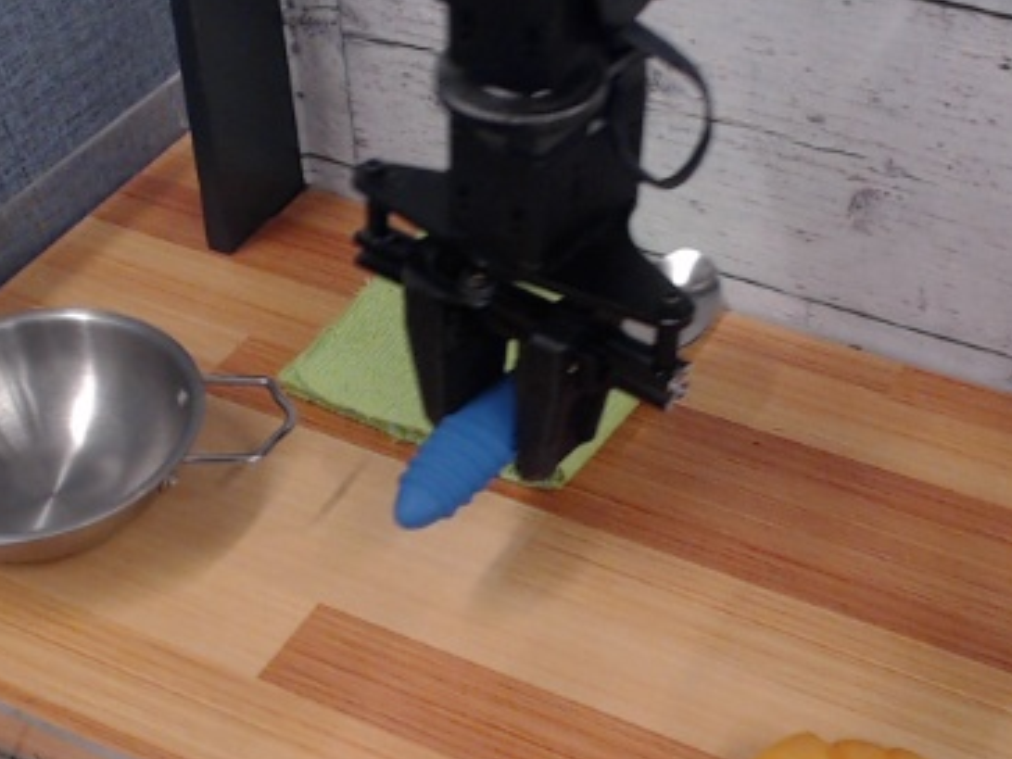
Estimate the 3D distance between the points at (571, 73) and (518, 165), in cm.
2.5
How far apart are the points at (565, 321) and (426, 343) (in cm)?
4.5
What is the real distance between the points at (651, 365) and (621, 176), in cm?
5.0
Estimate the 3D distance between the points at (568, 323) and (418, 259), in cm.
4.7
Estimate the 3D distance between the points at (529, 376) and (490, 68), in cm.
8.0
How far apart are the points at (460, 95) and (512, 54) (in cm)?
1.5
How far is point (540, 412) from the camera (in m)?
0.43
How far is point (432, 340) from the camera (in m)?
0.44
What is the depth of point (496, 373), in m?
0.47
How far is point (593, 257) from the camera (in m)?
0.42
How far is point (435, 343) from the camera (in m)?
0.44
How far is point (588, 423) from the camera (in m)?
0.46
